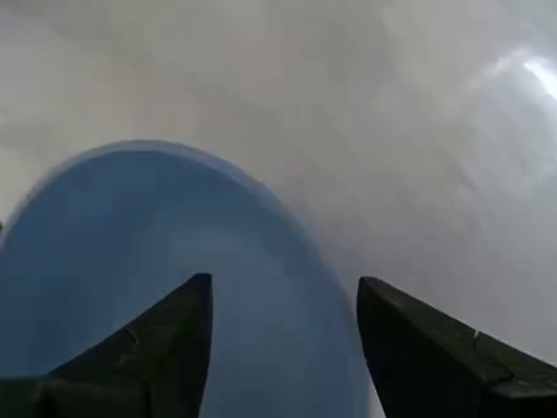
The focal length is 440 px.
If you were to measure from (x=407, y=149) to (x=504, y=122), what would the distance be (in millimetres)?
33

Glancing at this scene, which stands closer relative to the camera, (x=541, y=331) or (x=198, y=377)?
(x=198, y=377)

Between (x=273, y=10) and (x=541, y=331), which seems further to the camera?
(x=273, y=10)

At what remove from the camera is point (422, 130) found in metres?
0.17

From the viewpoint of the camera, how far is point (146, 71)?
0.702 feet

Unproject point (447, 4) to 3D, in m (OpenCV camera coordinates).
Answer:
(0.062, -0.076, 0.166)

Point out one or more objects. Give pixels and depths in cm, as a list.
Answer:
- bowl [147, 271]: 18.8 cm

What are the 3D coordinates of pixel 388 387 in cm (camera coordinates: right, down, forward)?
(2.2, 3.6, 8.7)

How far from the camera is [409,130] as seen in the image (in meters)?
0.17

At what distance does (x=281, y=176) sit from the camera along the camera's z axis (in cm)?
18.7

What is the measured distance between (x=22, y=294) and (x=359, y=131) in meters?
0.15

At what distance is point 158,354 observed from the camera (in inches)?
2.50

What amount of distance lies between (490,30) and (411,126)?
0.04 meters

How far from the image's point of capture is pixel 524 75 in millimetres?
156

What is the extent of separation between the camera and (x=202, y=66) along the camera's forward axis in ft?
0.67

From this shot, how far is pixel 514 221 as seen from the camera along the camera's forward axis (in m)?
0.16

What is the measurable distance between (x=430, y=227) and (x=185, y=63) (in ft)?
0.44

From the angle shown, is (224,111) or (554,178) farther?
(224,111)
